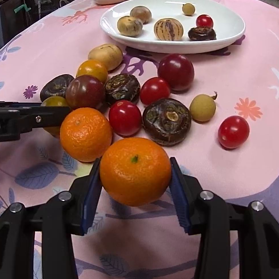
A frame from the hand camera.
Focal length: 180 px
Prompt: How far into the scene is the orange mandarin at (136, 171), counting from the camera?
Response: Depth: 91 mm.

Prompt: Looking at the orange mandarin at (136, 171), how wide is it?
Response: Around 42 mm across.

